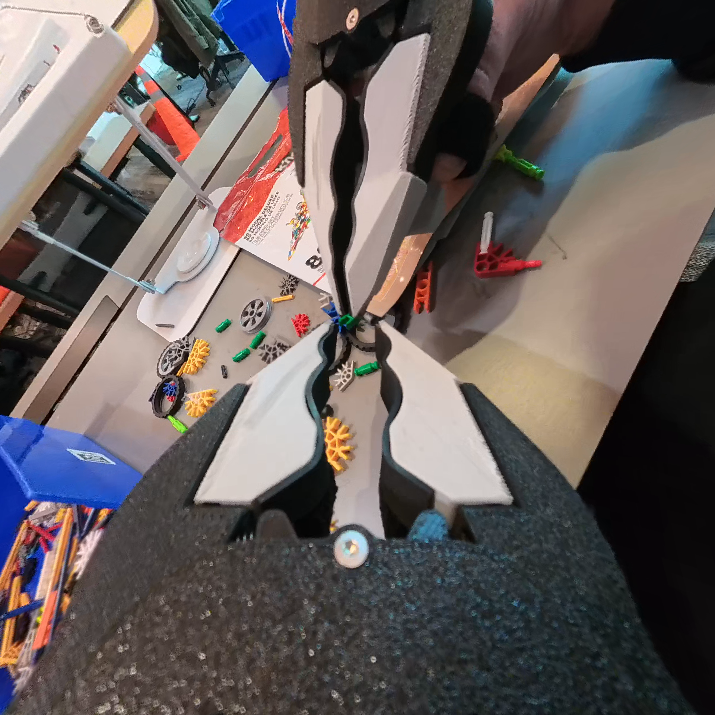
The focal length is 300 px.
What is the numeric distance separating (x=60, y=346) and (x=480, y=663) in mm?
761

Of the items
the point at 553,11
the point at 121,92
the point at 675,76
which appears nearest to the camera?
the point at 553,11

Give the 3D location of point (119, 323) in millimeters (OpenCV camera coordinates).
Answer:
(-361, -51, 456)

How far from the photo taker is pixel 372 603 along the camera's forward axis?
0.148 feet

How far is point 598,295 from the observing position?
0.513 ft

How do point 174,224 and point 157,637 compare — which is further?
point 174,224

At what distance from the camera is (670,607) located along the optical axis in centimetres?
10.5

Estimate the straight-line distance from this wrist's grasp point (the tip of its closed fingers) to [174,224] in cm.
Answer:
50.6

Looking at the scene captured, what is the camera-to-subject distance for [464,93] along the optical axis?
0.373 ft

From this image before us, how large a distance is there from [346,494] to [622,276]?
0.192m

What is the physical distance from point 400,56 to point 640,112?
0.178 metres

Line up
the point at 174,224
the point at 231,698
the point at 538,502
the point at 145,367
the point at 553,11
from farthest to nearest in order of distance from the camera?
the point at 174,224
the point at 145,367
the point at 553,11
the point at 538,502
the point at 231,698

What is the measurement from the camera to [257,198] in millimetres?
363

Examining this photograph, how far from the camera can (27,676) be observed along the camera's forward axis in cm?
24.5

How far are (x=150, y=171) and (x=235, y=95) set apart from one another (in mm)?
4198

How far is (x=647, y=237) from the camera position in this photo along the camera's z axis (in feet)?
0.509

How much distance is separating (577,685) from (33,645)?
41.6 centimetres

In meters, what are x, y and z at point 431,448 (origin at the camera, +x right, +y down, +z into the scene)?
(0.018, 0.022, 0.074)

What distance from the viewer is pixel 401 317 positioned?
0.671 feet

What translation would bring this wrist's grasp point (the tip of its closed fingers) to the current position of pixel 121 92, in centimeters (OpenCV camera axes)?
(-254.3, -283.9, 307.6)

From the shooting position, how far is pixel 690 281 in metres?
0.144

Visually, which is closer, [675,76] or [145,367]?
[675,76]

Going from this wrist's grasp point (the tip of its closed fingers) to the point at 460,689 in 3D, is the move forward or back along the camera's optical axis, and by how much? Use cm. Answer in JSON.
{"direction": "back", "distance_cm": 11.4}

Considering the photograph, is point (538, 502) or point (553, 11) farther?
point (553, 11)

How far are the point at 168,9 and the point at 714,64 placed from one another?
408.4cm

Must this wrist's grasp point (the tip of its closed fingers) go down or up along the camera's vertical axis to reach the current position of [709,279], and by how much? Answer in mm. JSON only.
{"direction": "up", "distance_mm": 21}

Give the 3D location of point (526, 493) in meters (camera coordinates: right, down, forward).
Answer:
(0.036, 0.029, 0.064)
